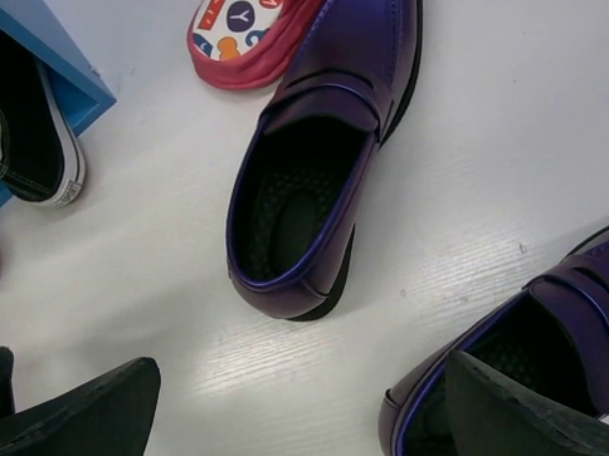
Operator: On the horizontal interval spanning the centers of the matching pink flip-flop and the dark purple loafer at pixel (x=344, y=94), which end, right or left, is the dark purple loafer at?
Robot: Right
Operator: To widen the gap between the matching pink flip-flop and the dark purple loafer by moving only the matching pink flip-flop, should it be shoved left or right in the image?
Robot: Left
